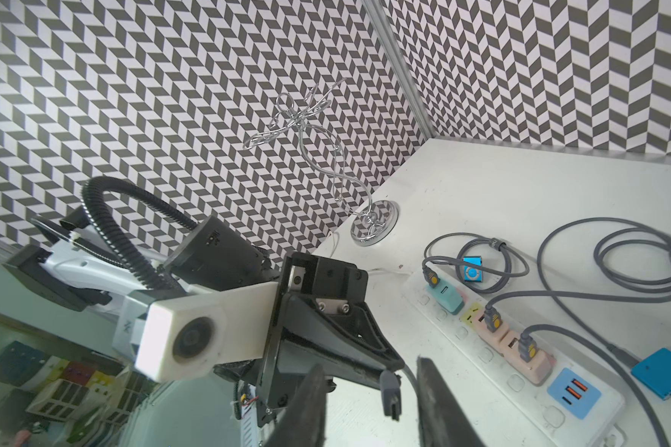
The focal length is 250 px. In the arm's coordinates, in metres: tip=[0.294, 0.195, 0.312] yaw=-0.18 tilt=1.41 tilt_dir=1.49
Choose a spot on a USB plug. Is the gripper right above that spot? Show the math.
USB plug: at (389, 389)
Going straight down, the gripper lands at: (398, 405)
Gap right in the picture ≈ -0.002 m
Gap up in the picture ≈ 0.005 m
Picture right, in the arm's axes = (cos(yaw), sin(yaw)) = (cos(-0.18), sin(-0.18)) = (0.984, -0.179)
Picture up, in the arm's axes = (-sin(yaw), cos(yaw)) = (0.179, 0.984)
Move = gap right × picture right + gap up × picture up = -0.002 × (0.984, -0.179) + 0.005 × (0.179, 0.984) = (-0.001, 0.005) m
Goal = tip + move = (0.294, 0.195) + (-0.001, 0.005) = (0.293, 0.200) m
Distance to move = √((-0.001)² + 0.005²) = 0.005 m
Lined up (within 0.02 m)? 0.005 < 0.02, so yes
